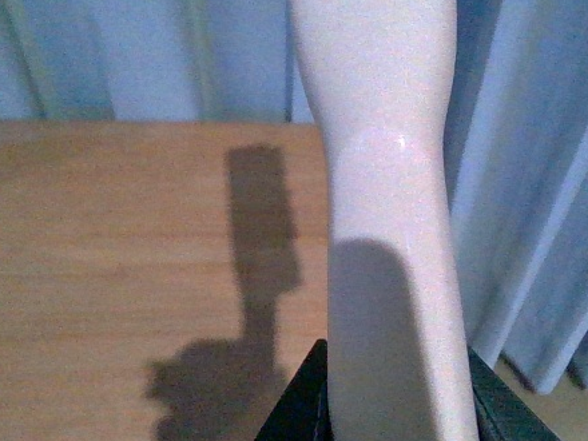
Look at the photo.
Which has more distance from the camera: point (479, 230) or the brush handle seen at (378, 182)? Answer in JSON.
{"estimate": "point (479, 230)"}
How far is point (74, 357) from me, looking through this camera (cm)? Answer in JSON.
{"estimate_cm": 37.3}
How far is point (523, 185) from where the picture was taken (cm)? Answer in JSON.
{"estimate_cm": 66.5}
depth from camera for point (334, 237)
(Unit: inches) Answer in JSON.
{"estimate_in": 3.6}
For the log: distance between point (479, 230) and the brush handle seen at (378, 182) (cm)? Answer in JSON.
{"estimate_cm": 65.9}
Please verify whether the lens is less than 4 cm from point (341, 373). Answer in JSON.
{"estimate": false}
